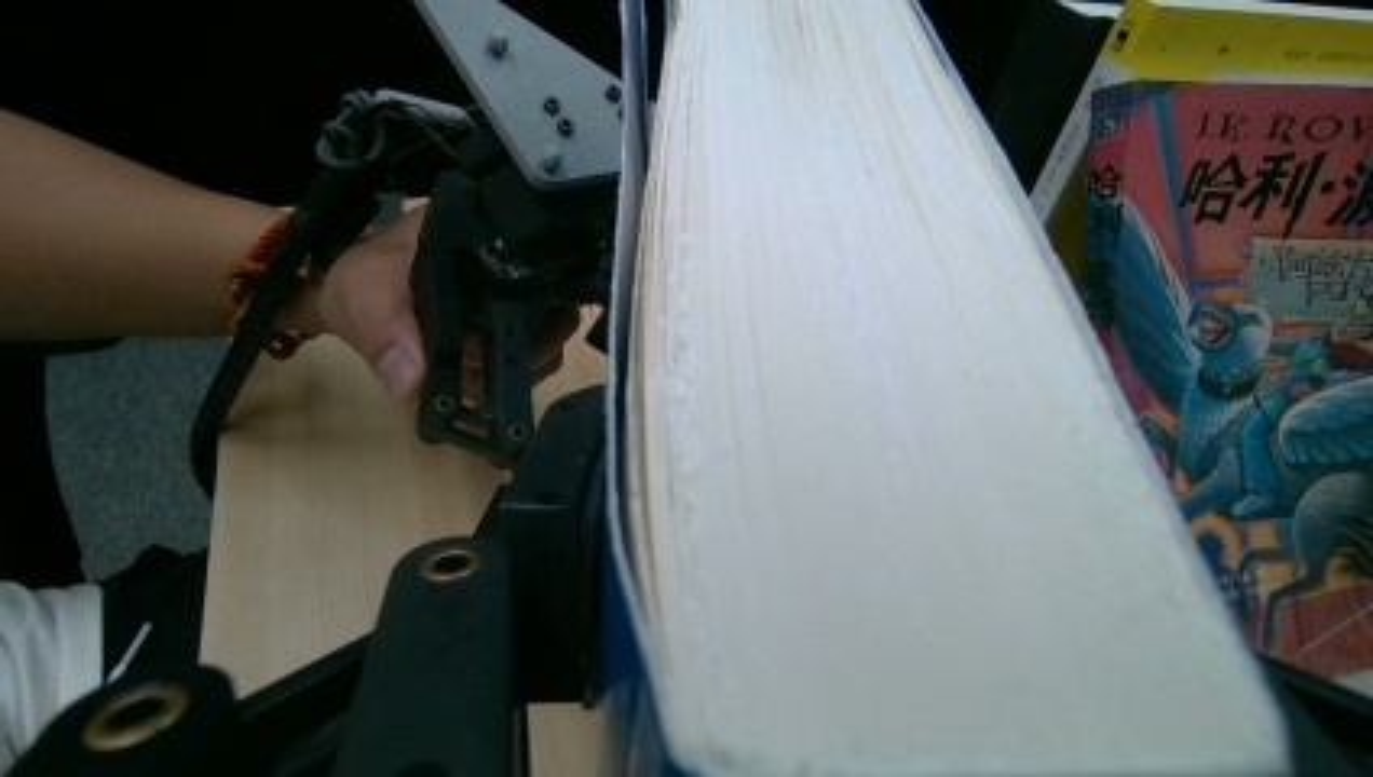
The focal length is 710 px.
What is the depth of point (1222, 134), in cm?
24.5
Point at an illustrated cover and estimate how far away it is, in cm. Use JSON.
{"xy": [1228, 270], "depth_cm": 26.0}
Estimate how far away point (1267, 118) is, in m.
0.24
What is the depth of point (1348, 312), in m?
0.27
